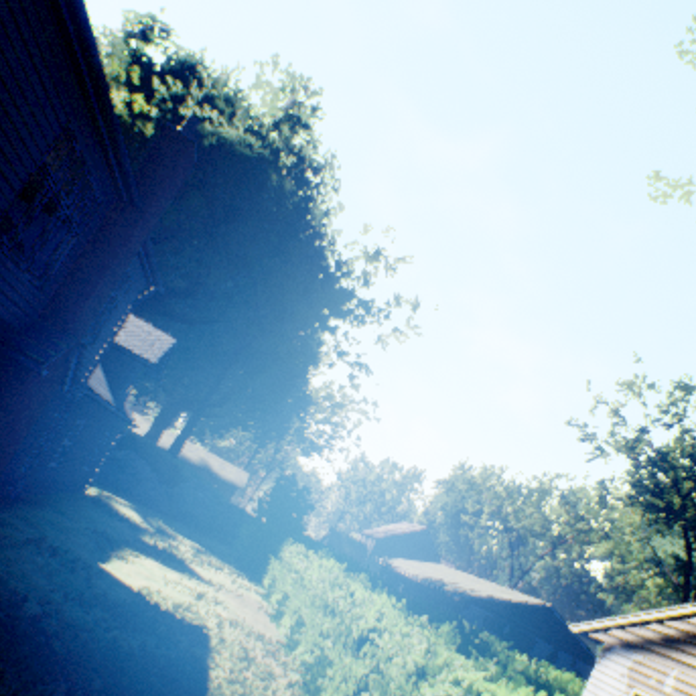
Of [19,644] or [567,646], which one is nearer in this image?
[19,644]

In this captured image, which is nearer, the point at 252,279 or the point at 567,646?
the point at 567,646

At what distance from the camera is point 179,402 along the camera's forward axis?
70250 mm

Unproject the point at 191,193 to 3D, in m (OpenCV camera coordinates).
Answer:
(-10.49, -10.15, 46.39)

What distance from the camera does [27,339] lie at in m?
12.1

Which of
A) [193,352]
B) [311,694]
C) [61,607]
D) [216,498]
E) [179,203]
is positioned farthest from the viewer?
[193,352]

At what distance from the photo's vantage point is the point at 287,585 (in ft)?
72.4

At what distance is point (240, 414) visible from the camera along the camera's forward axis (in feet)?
262

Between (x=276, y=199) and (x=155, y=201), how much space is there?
37.1 metres

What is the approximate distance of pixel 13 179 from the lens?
9.51 meters

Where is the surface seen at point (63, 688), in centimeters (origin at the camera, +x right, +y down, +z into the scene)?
(-336, 406, 747)

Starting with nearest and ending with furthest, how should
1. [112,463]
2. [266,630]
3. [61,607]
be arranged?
[61,607] < [266,630] < [112,463]

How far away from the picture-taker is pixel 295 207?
49.8 meters

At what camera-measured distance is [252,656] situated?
1304cm

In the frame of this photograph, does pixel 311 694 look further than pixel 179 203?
No

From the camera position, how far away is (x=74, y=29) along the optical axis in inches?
338

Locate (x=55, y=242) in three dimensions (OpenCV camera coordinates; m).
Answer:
(-7.83, -2.71, 18.47)

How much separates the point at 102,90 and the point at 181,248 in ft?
145

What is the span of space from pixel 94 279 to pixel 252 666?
8.25 meters

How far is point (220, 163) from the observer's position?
45.1 meters

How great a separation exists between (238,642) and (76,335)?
7.39m

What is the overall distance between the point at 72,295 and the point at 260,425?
203ft

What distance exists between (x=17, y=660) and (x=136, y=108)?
43954 mm
